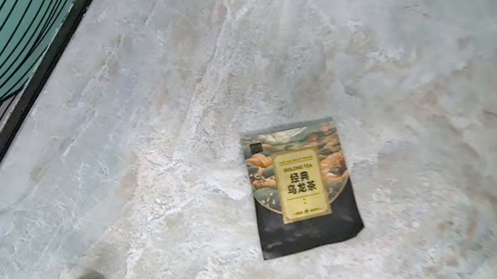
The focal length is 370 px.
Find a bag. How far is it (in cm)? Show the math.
Pixel: (294, 157)
Edges: (253, 197), (349, 175)
Apparent span = √((349 - 253)² + (197 - 175)²) = 98 px
Real span ≈ 7.7 cm
Distance from the camera = focal length · real span / apparent span = 370 · 7.7 / 98 = 29.1 cm
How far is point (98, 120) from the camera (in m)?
0.311
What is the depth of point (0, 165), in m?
0.298
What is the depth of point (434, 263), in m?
0.273
